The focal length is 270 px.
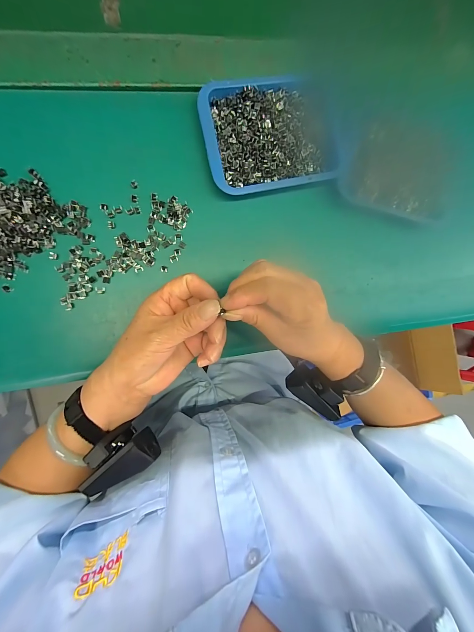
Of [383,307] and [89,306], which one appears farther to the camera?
[383,307]

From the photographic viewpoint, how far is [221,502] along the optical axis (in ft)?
0.645

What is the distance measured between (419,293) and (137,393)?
1.195 feet

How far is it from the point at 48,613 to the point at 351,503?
0.213 m

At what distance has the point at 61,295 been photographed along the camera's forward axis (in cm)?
28.0

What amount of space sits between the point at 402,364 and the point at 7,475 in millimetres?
1151

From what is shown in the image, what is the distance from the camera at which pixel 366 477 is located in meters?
0.224

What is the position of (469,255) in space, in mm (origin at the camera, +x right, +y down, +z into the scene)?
(323, -84, 370)

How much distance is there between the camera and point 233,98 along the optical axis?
0.947 feet

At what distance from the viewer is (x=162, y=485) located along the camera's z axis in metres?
0.226

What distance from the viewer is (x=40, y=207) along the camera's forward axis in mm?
270

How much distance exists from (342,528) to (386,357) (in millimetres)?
1061

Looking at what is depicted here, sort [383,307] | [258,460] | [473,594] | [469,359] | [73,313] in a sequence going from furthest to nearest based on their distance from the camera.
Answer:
[469,359] → [383,307] → [73,313] → [258,460] → [473,594]

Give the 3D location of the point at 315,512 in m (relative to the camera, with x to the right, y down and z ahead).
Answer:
(0.058, 0.144, 0.196)

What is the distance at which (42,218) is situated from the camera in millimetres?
271

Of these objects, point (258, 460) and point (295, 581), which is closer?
point (295, 581)

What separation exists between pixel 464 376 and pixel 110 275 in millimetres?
1284

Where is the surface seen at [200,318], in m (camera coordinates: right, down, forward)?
(-0.030, 0.002, 0.214)

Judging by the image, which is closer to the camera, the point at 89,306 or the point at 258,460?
the point at 258,460

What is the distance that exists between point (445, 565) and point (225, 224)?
0.329 meters

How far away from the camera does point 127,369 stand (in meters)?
0.220

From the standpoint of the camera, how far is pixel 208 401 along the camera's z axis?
38.7 cm

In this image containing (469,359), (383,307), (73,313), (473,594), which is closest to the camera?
(473,594)
